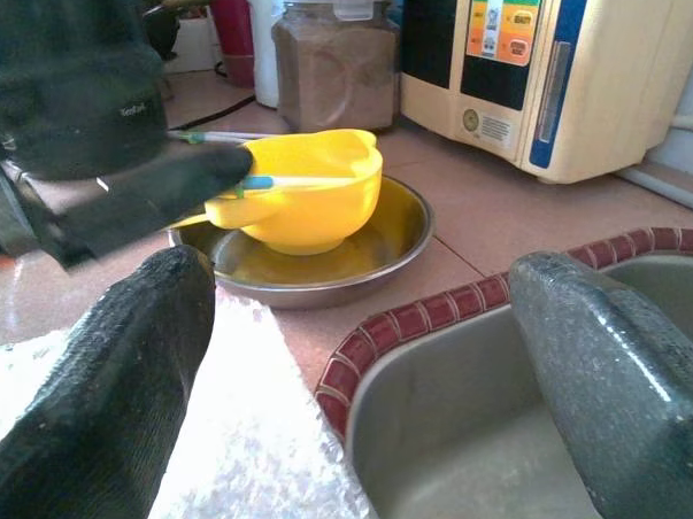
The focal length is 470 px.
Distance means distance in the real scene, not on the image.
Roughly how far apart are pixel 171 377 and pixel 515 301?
6.7cm

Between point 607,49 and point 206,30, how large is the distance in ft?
2.078

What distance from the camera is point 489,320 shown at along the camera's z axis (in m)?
0.278

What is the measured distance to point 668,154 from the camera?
418 millimetres

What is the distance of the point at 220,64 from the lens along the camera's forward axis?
2.490ft

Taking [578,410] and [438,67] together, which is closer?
[578,410]

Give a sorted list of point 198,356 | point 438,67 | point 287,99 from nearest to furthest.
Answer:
point 198,356 < point 438,67 < point 287,99

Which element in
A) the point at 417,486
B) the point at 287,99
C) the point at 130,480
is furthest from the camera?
the point at 287,99

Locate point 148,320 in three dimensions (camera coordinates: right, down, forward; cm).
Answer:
(-3.0, 0.9, 6.9)

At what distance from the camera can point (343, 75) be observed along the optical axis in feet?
1.458

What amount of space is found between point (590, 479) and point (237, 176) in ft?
0.563

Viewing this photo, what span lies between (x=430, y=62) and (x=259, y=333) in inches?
13.07

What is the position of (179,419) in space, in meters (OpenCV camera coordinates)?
(-0.029, 0.027, 0.079)

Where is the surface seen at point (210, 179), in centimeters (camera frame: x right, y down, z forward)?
(-5.7, -3.4, 19.2)

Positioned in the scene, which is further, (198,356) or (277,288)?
(277,288)

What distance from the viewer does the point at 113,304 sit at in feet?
0.231

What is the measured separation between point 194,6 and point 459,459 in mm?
576

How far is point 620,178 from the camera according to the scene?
39.8cm

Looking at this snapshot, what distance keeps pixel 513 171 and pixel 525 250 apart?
12.8 cm

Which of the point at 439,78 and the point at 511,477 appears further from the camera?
the point at 439,78

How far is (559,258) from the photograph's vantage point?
88mm

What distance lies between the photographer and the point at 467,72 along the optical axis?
0.387 metres

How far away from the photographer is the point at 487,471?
0.338 meters
